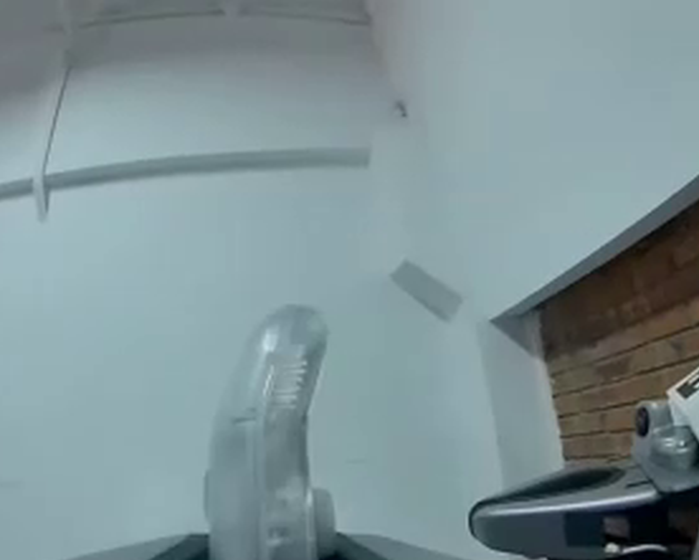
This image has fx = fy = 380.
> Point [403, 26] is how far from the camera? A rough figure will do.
1630 millimeters
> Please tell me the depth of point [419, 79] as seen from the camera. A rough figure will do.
1531 millimeters
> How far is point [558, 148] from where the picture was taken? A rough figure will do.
927 millimeters
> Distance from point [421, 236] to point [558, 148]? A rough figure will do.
508 millimeters
